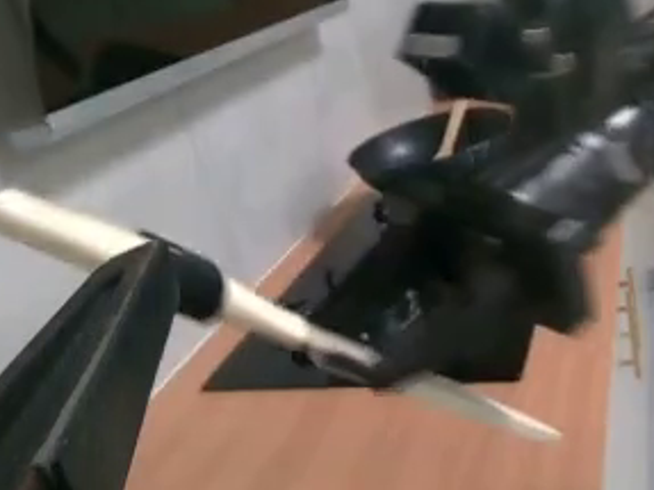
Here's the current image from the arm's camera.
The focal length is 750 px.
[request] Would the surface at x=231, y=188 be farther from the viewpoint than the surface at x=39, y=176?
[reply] yes
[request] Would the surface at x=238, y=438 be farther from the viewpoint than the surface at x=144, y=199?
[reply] no
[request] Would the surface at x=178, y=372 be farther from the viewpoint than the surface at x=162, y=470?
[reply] yes
